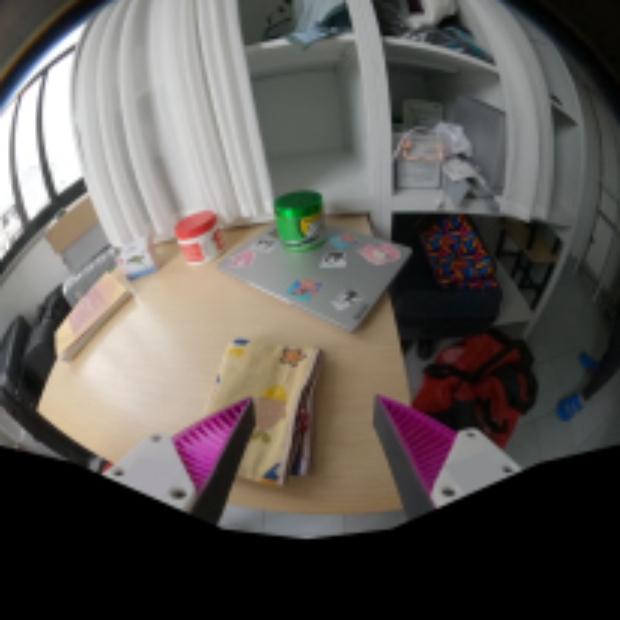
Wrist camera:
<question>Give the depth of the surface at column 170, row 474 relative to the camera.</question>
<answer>Roughly 70 mm from the viewpoint.</answer>
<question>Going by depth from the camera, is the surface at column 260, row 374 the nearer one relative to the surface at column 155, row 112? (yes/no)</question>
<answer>Yes.</answer>
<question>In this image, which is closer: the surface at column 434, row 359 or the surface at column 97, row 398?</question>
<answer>The surface at column 97, row 398 is nearer the lens.</answer>
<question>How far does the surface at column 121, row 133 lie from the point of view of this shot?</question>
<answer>Estimated at 381 mm.</answer>
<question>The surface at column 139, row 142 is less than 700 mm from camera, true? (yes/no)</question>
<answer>Yes.</answer>
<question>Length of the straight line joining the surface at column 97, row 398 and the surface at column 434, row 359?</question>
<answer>That's roughly 1205 mm.</answer>
